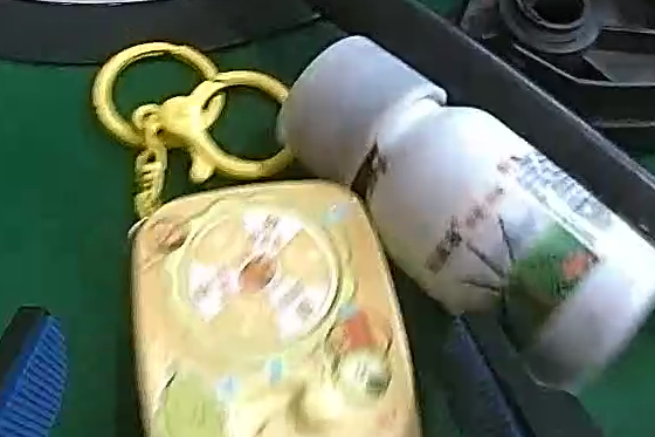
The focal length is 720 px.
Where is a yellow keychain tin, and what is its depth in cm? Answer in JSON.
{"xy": [278, 360], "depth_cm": 11.6}
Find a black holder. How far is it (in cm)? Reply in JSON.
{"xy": [594, 49], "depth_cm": 15.9}
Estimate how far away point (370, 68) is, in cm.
14.5
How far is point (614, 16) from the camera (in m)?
0.16
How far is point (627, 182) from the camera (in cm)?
13.0
